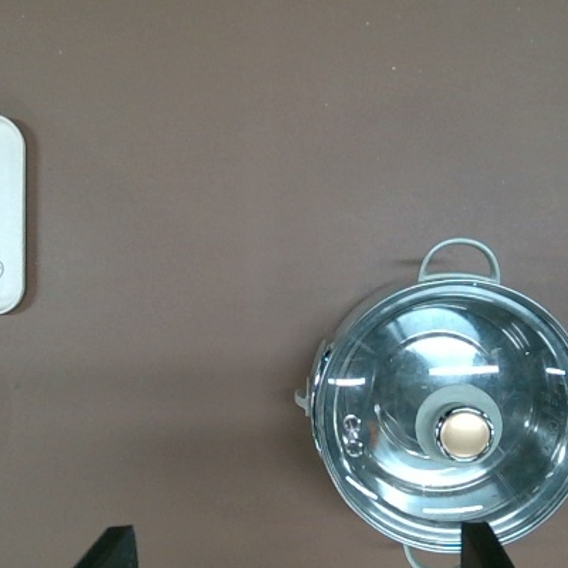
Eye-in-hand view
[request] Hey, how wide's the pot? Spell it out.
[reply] twenty-four centimetres
